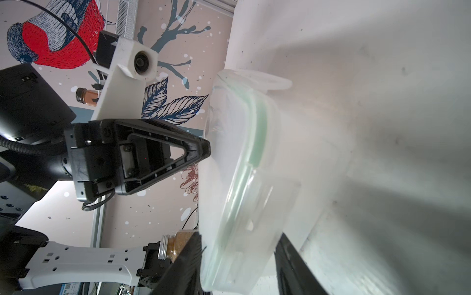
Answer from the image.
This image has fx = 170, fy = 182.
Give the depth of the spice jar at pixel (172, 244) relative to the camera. The camera is 0.348 m from the spice jar at pixel (172, 244).
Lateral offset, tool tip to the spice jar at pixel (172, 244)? 0.134 m to the left, more or less.
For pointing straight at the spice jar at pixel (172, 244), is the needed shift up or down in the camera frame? Move the hand down.
